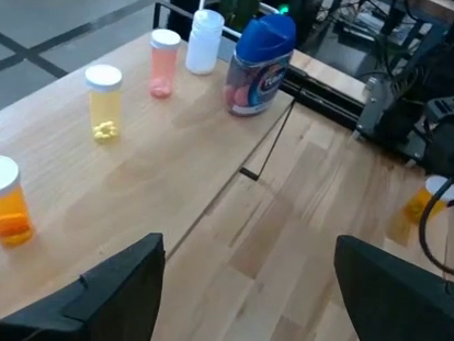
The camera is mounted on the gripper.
Give the horizontal offset in the image from the fingertips to the yellowish bottle located at x=104, y=76. Tell me briefly. Answer: About 10.2cm to the left, I think.
What's the left-right and up-down distance between where the gripper is pointing and the pink bottle located at x=165, y=43? Tell me briefly. Answer: Shift it 6.5cm to the left and 7.1cm up.
Looking through the wrist camera, do I go up or down to face the yellowish bottle located at x=104, y=76 head-on? Tell me briefly. Answer: Up.
